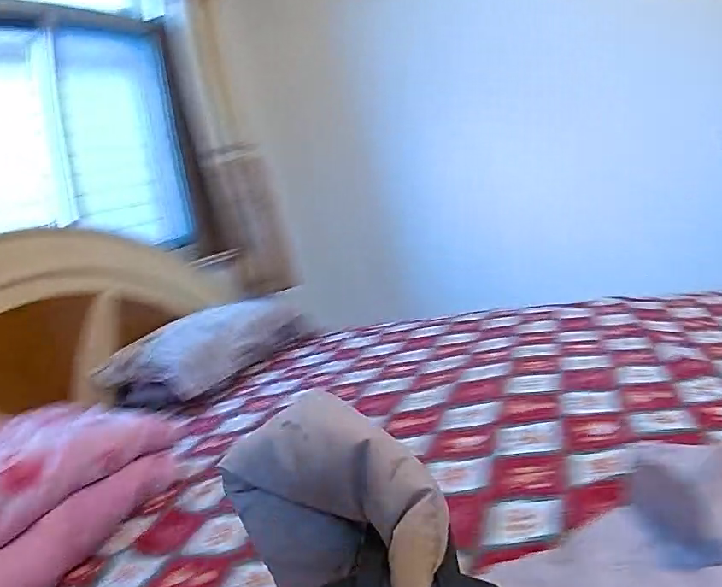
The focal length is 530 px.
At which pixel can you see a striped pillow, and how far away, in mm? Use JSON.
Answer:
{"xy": [208, 359], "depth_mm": 1218}

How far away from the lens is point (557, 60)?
76.29 inches

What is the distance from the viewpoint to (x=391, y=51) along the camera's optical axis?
2117mm

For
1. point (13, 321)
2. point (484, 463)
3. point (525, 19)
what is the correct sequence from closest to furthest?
1. point (484, 463)
2. point (13, 321)
3. point (525, 19)

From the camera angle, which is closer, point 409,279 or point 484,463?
point 484,463

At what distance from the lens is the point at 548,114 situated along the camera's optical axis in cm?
199.8

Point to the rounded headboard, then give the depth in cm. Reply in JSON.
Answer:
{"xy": [38, 299], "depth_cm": 111.4}

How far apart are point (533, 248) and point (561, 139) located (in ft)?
1.576

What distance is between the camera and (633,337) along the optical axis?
0.995 metres

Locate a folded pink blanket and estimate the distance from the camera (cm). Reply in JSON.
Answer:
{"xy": [30, 505], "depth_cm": 56.2}

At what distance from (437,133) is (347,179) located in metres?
0.436

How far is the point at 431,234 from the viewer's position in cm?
223.7

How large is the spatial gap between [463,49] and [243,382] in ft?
5.338

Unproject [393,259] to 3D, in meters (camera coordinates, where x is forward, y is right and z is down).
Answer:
(2.302, 0.139, -0.150)

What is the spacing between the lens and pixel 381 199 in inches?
89.14

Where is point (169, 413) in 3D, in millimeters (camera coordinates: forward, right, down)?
(1161, -454, 266)

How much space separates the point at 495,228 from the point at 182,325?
53.30 inches

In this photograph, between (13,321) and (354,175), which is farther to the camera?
(354,175)

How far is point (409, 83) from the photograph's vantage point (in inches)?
83.77

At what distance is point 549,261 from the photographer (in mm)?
2112
